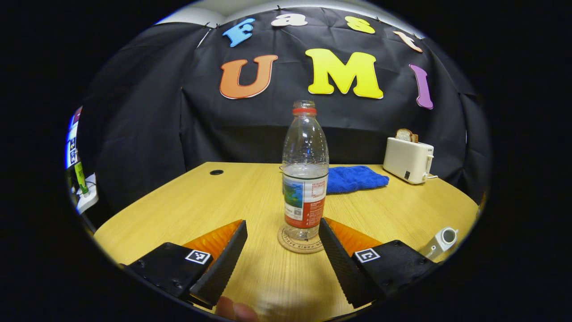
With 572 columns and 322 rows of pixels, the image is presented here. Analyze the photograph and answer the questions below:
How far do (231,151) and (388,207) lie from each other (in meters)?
0.636

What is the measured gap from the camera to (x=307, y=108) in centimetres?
15.8

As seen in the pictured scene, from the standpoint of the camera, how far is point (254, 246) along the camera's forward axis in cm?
17.7

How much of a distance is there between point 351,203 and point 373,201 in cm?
6.2

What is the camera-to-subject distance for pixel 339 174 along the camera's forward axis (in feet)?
1.383

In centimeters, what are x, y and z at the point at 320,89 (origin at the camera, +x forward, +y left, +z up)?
(48.6, -13.9, 34.0)

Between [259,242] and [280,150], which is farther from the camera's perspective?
[280,150]

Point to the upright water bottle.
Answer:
[305,179]

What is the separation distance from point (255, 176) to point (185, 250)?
40.0 centimetres

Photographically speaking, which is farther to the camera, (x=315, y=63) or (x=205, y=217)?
(x=315, y=63)

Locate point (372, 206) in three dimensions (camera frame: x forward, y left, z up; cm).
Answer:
(26.6, -19.7, -10.7)

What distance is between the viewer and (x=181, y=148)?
2.068 ft

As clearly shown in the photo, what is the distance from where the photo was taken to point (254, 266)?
138 mm

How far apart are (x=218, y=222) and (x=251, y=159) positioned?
1.394ft

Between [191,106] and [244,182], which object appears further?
[191,106]

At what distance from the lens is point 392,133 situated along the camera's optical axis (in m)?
0.496

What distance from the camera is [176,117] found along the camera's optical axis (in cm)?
56.5

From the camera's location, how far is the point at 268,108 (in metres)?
0.543
